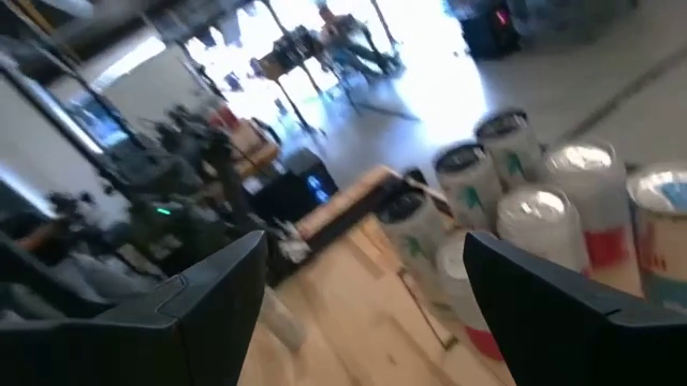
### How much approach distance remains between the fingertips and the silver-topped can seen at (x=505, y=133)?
It's 0.222 m.

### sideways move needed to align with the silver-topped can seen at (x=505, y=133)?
Around 0.138 m to the right.

